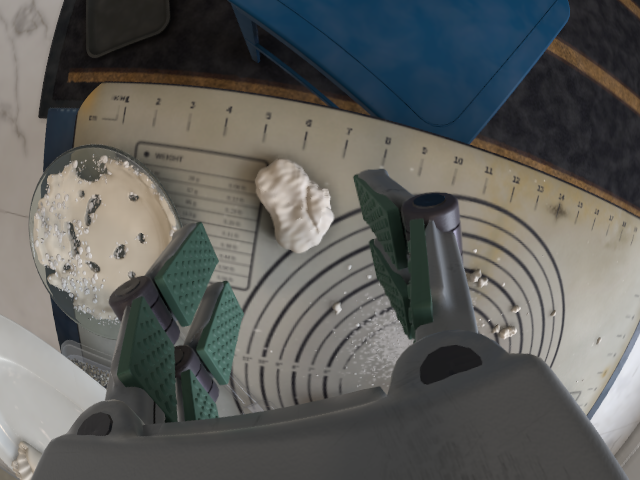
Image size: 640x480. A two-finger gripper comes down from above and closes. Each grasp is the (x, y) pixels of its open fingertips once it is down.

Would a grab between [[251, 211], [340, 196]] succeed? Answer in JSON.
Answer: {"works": true}

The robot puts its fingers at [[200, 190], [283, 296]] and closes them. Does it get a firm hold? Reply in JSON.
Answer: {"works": false, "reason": "misses"}

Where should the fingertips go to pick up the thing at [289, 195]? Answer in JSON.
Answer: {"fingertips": [[254, 220], [343, 182]]}

